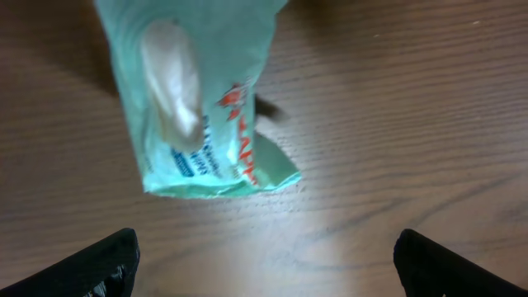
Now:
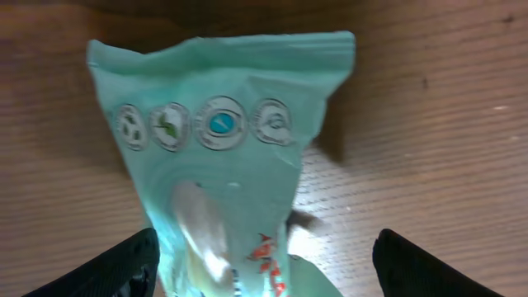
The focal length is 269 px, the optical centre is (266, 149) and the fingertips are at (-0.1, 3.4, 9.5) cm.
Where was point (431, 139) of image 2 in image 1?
[401, 19]
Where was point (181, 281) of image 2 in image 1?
[150, 140]
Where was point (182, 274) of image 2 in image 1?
[151, 132]
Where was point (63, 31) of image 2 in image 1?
out of view
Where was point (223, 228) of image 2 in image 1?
[196, 69]
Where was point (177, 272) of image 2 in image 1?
[146, 132]
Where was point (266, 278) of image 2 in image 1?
[233, 126]
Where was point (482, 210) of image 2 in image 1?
[437, 97]
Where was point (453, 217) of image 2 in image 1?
[411, 103]
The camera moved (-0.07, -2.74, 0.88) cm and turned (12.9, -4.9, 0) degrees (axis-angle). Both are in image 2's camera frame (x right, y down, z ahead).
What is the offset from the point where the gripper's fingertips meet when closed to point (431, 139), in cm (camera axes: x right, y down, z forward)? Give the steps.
Match in image 1: (401, 19)
Lens distortion: small
Without the rotation = (401, 19) rotated by (-12.9, 4.9, 0) degrees = (419, 83)
Disparity in y = 83 - 139 = -56 px
Pixels from centre = 83 - 149 = -66 px
Depth = (focal length × move down - pixels from centre × move ahead) / disparity = (269 × (-2.74) - (-66) × 0.88) / (-56) = (-737.06 - (-58.08)) / (-56) = -678.98 / (-56) = 12.1 cm
Right of the camera = (x - centre x) × depth / focal length = (431 - 266) × 12.1 / 269 = 7.4 cm
Down from the camera = (y - centre y) × depth / focal length = (139 - 149) × 12.1 / 269 = -0.4 cm
From the fingertips = (right, down, depth) - fingertips = (7.4, -0.4, 12.1) - (-0.1, 3.4, 9.5) = (7.5, -3.8, 2.6) cm
If I closed now, would that point be between the fingertips? no
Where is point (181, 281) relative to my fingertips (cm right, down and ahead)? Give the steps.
Match in image 1: (150, 140)
Lens distortion: small
Without the rotation = (150, 140) rotated by (-12.9, 4.9, 0) degrees = (175, 201)
Disparity in y = 201 - 281 = -80 px
Pixels from centre = 201 - 149 = 52 px
Depth = (focal length × move down - pixels from centre × move ahead) / disparity = (269 × (-2.74) - 52 × 0.88) / (-80) = (-737.06 - 45.76) / (-80) = -782.82 / (-80) = 9.8 cm
Right of the camera = (x - centre x) × depth / focal length = (181 - 266) × 9.8 / 269 = -3.1 cm
Down from the camera = (y - centre y) × depth / focal length = (281 - 149) × 9.8 / 269 = 4.8 cm
From the fingertips = (right, down, depth) - fingertips = (-3.1, 4.8, 9.8) - (-0.1, 3.4, 9.5) = (-3.0, 1.4, 0.3) cm
If I closed now, would that point be between the fingertips? maybe
